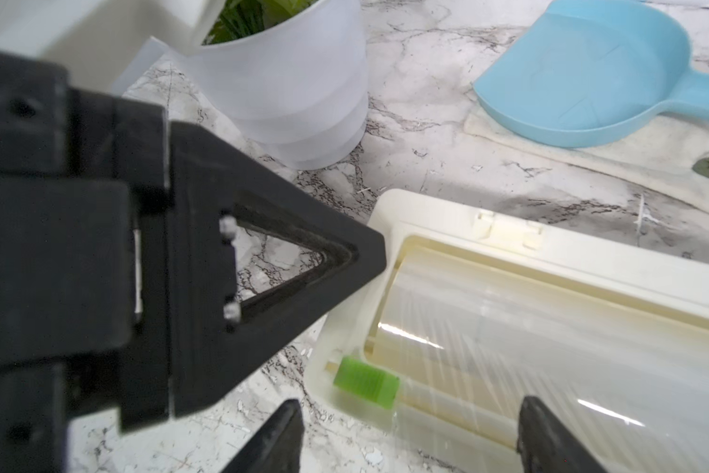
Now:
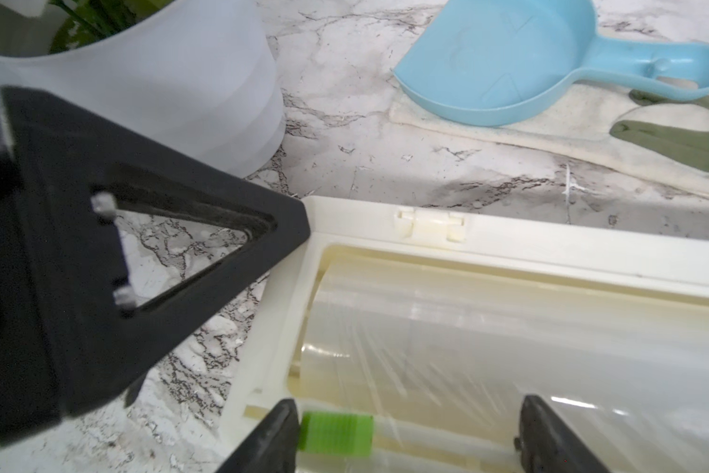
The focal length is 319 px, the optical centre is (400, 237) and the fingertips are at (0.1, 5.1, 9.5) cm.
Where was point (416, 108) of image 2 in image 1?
[492, 122]
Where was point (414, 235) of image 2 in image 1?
[491, 236]
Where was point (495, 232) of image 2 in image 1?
[572, 245]
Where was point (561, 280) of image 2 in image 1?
[637, 302]
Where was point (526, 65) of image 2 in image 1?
[608, 92]
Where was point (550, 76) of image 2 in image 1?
[634, 105]
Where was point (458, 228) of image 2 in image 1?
[534, 237]
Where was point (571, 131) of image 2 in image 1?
[649, 162]
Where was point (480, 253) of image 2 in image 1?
[558, 263]
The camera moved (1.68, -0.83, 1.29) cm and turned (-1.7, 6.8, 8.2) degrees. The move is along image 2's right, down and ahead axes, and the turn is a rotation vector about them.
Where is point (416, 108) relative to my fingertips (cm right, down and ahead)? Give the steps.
Same point in image 1: (492, 122)
Lens distortion: small
With the camera's turn undone = (492, 122) rotated by (1.7, -6.8, -8.2) degrees = (436, 105)
Parallax in x = 436 - 416 = 20 px
Pixels from centre = 436 - 400 = 36 px
Depth = (focal length × move right - pixels from centre × move ahead) / parallax = (319 × 1.68 - 36 × 1.29) / 20 = (535.92 - 46.44) / 20 = 489.48 / 20 = 24.5 cm
Right of the camera ≈ 1.3 cm
Down from the camera ≈ -9.2 cm
Offset = (right, down, depth) - fingertips = (1.3, -9.2, 24.5) - (0.1, 5.1, 9.5) = (1.2, -14.3, 15.0) cm
Between the fingers? no
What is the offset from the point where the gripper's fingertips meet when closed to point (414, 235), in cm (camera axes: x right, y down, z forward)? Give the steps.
Same point in image 1: (491, 236)
Lens distortion: small
With the camera's turn undone = (491, 236) rotated by (1.7, -6.8, -8.2) degrees = (450, 217)
Parallax in x = 450 - 414 = 36 px
Pixels from centre = 450 - 400 = 50 px
Depth = (focal length × move right - pixels from centre × move ahead) / parallax = (319 × 1.68 - 50 × 1.29) / 36 = (535.92 - 64.5) / 36 = 471.42 / 36 = 13.1 cm
Right of the camera = (x - centre x) × depth / focal length = (414 - 400) × 13.1 / 319 = 0.6 cm
Down from the camera = (y - centre y) × depth / focal length = (235 - 237) × 13.1 / 319 = -0.1 cm
Offset = (right, down, depth) - fingertips = (0.6, -0.1, 13.1) - (0.1, 5.1, 9.5) = (0.5, -5.2, 3.6) cm
Between the fingers? no
